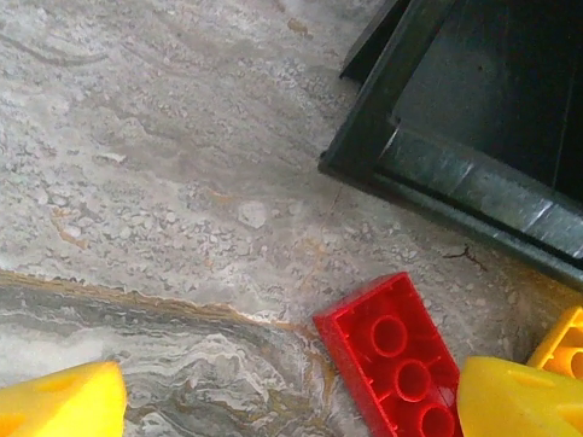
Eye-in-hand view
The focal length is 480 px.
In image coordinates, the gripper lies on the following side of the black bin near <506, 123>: left.
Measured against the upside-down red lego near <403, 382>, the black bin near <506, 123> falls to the right in the image.
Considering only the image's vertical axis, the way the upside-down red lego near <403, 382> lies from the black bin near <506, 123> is down.
